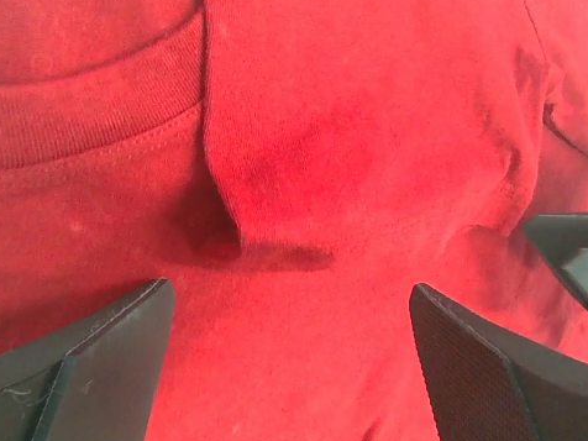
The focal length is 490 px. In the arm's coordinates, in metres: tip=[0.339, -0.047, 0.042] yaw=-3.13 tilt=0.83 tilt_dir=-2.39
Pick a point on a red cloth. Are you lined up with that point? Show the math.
Red cloth: pixel (299, 126)
Going straight down, the gripper lands at: (244, 266)
Gap right in the image: about 0.020 m
Gap up in the image: about 0.046 m
Image right, in the arm's axes = (cos(yaw), sin(yaw)) = (cos(-3.13), sin(-3.13)) = (-1.000, -0.012)
Image up, in the arm's axes = (-sin(yaw), cos(yaw)) = (0.012, -1.000)
Move = gap right * image right + gap up * image up = 0.020 * (-1.000, -0.012) + 0.046 * (0.012, -1.000) = (-0.019, -0.046) m
Target = tip + move = (0.339, -0.047) + (-0.019, -0.046) = (0.320, -0.093) m
Length of the move = sqrt((-0.019)^2 + (-0.046)^2) = 0.050 m
Lined up (within 0.02 m)? 0.050 >= 0.02, so no
